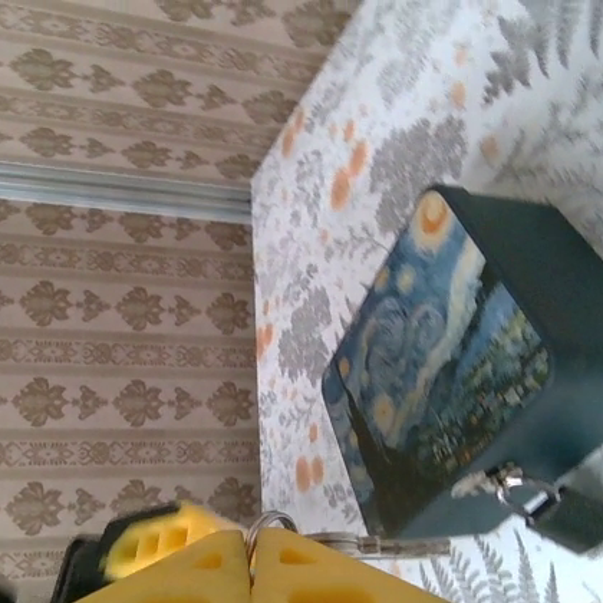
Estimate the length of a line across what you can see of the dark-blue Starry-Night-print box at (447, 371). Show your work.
True size: about 18.1 cm
Edges: (343, 457), (594, 252)
Size in the image = sqrt((594 - 343)^2 + (457 - 252)^2) = 324 px
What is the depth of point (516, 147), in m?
0.331
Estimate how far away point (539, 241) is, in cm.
26.4
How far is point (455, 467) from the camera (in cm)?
26.0
